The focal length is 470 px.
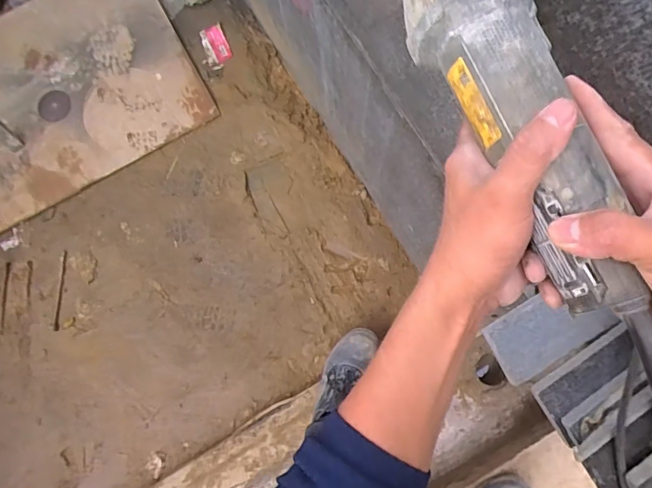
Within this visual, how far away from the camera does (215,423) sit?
4.062ft

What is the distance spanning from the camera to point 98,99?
1424mm

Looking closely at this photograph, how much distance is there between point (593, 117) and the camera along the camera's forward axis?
0.268 meters

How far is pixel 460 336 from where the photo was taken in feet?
0.923

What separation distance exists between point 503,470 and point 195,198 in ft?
3.575

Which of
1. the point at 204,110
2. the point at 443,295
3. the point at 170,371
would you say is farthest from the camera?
the point at 204,110

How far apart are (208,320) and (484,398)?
840 millimetres

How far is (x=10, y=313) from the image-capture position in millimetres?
1366

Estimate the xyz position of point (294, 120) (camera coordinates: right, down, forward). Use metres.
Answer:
(-0.091, -0.356, 1.370)

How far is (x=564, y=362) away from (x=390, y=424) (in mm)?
446

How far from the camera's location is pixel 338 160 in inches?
52.97

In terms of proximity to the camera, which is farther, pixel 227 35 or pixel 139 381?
pixel 227 35

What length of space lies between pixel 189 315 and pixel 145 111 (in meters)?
0.628

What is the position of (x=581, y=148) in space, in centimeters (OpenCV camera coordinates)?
(13.6, -5.1, 25.3)

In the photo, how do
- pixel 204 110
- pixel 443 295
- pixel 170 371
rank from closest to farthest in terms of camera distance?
1. pixel 443 295
2. pixel 170 371
3. pixel 204 110

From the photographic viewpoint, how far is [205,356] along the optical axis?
128.6cm

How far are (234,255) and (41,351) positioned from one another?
23.65 inches

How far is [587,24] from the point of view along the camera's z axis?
310 mm

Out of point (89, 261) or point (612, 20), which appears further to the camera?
point (89, 261)

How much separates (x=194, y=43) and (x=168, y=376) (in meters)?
0.980

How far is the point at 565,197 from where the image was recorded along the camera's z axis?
0.828 ft

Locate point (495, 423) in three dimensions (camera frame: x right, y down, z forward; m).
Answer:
(0.494, 0.525, 1.383)
